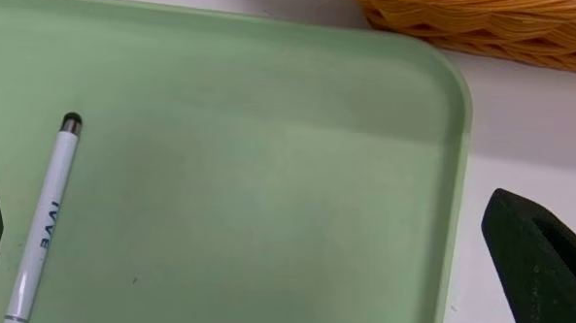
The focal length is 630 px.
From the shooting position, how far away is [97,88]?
287 millimetres

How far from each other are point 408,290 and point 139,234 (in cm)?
11.0

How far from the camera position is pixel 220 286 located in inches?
9.82

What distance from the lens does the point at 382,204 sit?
0.881ft

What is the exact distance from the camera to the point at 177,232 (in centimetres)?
25.8

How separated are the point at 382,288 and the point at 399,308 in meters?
0.01

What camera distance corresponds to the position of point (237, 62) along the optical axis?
293mm

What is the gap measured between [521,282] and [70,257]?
188 millimetres

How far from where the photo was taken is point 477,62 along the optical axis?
1.001 feet

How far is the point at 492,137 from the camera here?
290 mm

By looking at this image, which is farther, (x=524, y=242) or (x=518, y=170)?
(x=518, y=170)

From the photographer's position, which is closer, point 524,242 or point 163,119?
point 524,242

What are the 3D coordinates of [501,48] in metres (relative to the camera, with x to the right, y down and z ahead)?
(0.084, -0.044, 0.280)

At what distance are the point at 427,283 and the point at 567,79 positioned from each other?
11.8 centimetres

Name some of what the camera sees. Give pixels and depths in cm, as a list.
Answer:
- thin white pen [30, 272]: 24.4 cm

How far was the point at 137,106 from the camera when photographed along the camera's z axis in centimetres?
28.4

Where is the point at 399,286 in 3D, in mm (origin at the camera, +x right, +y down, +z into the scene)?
(43, 50, 253)

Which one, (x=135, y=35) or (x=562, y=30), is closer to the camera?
(x=562, y=30)
